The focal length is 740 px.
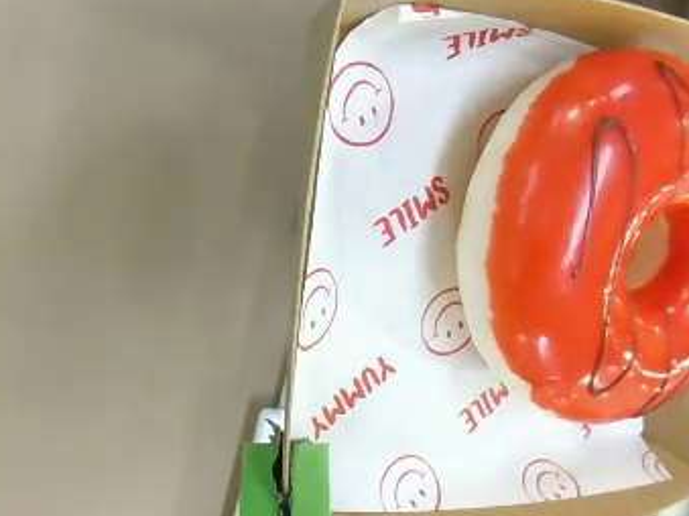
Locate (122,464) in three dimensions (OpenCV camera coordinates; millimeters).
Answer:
(-132, 124, 416)

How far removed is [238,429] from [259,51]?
230mm

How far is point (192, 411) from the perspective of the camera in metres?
0.430

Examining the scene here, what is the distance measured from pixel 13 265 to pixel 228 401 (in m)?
0.154

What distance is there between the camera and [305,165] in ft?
1.430

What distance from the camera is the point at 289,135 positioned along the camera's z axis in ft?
1.405

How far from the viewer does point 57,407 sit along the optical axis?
15.45 inches

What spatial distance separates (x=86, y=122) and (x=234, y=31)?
9.9cm

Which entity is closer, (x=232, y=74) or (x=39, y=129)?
(x=39, y=129)

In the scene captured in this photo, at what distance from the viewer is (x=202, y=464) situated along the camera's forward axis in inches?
17.30

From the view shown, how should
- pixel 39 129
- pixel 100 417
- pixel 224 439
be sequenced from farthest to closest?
pixel 224 439, pixel 100 417, pixel 39 129

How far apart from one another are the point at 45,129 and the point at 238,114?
110 mm

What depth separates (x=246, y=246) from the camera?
428 mm

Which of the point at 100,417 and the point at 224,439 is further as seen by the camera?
the point at 224,439

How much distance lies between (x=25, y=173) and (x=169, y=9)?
12.0 cm

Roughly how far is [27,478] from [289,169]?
0.792 ft

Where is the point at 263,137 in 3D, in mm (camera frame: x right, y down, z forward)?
(-46, -70, 421)

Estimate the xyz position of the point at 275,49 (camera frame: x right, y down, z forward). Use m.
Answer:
(-0.039, -0.121, 0.415)

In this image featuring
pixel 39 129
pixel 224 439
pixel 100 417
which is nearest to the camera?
pixel 39 129

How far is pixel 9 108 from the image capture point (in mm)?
355

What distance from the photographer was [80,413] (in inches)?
15.72

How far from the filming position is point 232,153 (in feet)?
1.361
